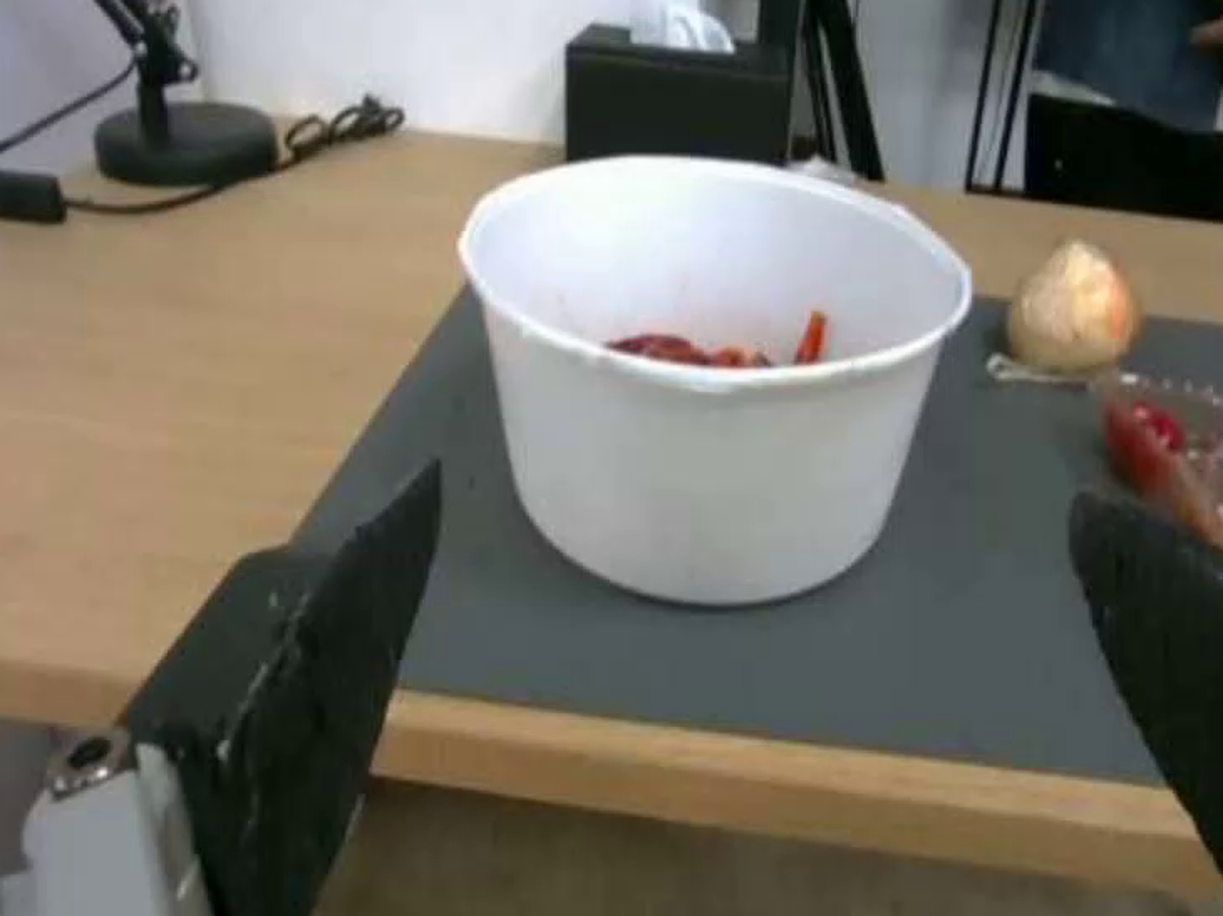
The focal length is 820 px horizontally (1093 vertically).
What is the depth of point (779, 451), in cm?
30.1
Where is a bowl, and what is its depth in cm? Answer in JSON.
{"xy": [716, 377], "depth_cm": 27.6}
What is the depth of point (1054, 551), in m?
0.391
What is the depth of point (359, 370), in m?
0.478
